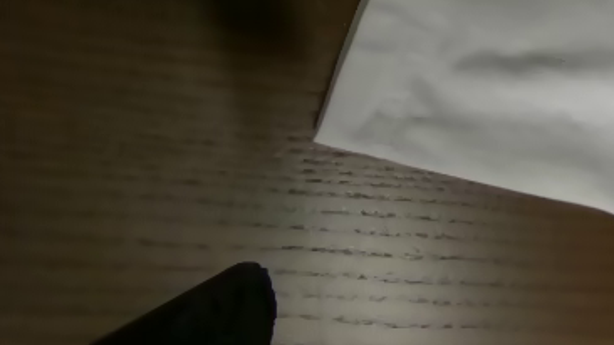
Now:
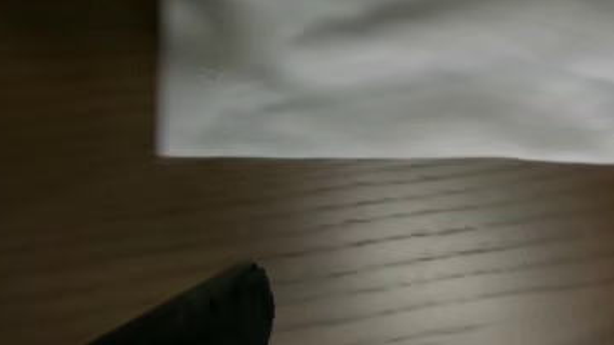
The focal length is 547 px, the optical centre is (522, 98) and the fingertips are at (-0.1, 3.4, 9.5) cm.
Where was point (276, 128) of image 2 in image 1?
[415, 138]
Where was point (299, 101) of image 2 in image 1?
[443, 119]
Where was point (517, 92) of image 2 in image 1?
out of view
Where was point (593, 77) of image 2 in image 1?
out of view
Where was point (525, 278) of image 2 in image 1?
[561, 320]
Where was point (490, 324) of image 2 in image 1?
out of view
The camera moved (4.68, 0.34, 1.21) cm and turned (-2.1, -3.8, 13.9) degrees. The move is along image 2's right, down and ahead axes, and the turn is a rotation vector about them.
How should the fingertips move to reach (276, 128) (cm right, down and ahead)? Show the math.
Same point in image 1: (415, 138)
Lens distortion: small
Corrected for the turn = (415, 138) rotated by (2.1, 3.8, -13.9) degrees = (462, 138)
Parallax in x = 462 - 276 = 186 px
Pixels from centre = 462 - 522 = -60 px
Depth = (focal length × move right - pixels from centre × move ahead) / parallax = (547 × 4.68 - (-60) × 1.21) / 186 = (2559.96 - (-72.6)) / 186 = 2632.56 / 186 = 14.2 cm
Right of the camera = (x - centre x) × depth / focal length = (276 - 522) × 14.2 / 547 = -6.4 cm
Down from the camera = (y - centre y) × depth / focal length = (128 - 98) × 14.2 / 547 = 0.8 cm
Offset = (right, down, depth) - fingertips = (-6.4, 0.8, 14.2) - (-0.1, 3.4, 9.5) = (-6.3, -2.6, 4.7) cm
If I closed now, would that point be between the fingertips? no
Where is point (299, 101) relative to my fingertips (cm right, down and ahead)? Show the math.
Same point in image 1: (443, 119)
Lens distortion: small
Corrected for the turn = (443, 119) rotated by (2.1, 3.8, -13.9) degrees = (484, 113)
Parallax in x = 484 - 299 = 185 px
Pixels from centre = 484 - 522 = -38 px
Depth = (focal length × move right - pixels from centre × move ahead) / parallax = (547 × 4.68 - (-38) × 1.21) / 185 = (2559.96 - (-45.98)) / 185 = 2605.94 / 185 = 14.1 cm
Right of the camera = (x - centre x) × depth / focal length = (299 - 522) × 14.1 / 547 = -5.7 cm
Down from the camera = (y - centre y) × depth / focal length = (101 - 98) × 14.1 / 547 = 0.1 cm
Offset = (right, down, depth) - fingertips = (-5.7, 0.1, 14.1) - (-0.1, 3.4, 9.5) = (-5.6, -3.3, 4.6) cm
If I closed now, would that point be between the fingertips? no
